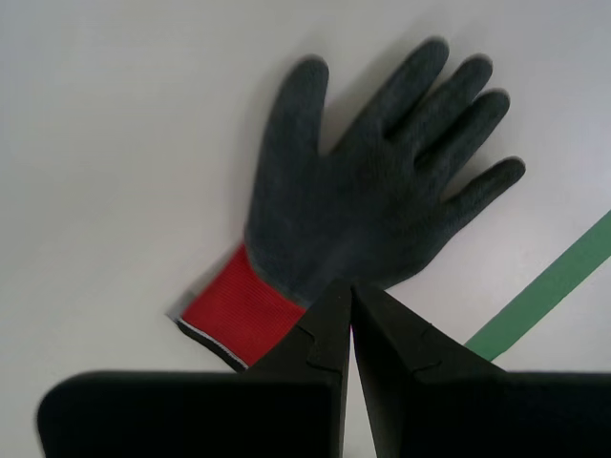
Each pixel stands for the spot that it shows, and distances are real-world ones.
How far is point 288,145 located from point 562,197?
0.178 m

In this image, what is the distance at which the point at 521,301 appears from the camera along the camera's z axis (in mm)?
250

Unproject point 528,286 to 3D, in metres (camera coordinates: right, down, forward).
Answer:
(0.148, 0.038, 0.248)

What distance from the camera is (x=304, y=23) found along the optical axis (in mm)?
218

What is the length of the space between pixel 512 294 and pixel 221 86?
23.1 centimetres

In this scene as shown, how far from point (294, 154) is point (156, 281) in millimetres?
126

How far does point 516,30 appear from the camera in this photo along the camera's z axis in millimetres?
221

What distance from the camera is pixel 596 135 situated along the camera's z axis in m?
0.231

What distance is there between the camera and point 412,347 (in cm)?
6.4

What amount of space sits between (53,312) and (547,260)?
333 mm

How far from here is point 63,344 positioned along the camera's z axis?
25.2 cm

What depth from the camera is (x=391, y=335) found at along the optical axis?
0.068m

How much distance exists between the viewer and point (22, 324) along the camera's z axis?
250 millimetres

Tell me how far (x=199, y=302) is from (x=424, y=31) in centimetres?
21.8

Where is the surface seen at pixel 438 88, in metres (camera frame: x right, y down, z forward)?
(0.074, -0.080, 0.210)

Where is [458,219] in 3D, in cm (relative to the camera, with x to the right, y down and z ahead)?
(8.9, -0.6, 21.8)

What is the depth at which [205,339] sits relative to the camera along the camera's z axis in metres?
0.238

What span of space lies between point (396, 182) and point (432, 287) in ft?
0.269
